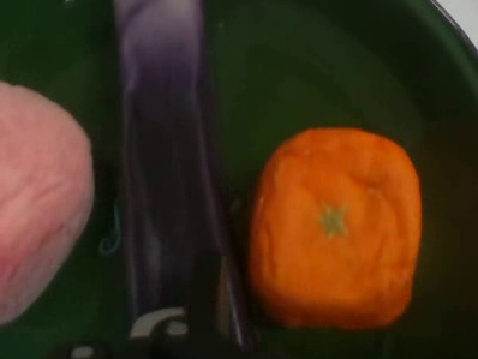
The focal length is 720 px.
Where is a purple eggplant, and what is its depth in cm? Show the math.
Position in the image: (172, 209)
Edges: (123, 128), (215, 115)
Span in pixels = √((215 - 123)² + (128 - 115)²) = 93 px
Actual span ≈ 3.1 cm
Depth = focal length · actual span / span in pixels = 720 · 3.1 / 93 = 24.0 cm
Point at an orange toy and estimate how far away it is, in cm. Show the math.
Position in the image: (338, 209)
Edges: (331, 325), (340, 128)
Span in pixels = √((340 - 331)² + (325 - 128)²) = 197 px
Actual span ≈ 5.8 cm
Depth = focal length · actual span / span in pixels = 720 · 5.8 / 197 = 21.2 cm
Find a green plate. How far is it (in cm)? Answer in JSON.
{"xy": [327, 39], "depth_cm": 26.5}
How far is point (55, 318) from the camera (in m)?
0.246
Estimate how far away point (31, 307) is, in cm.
24.7
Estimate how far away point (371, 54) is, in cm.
26.2
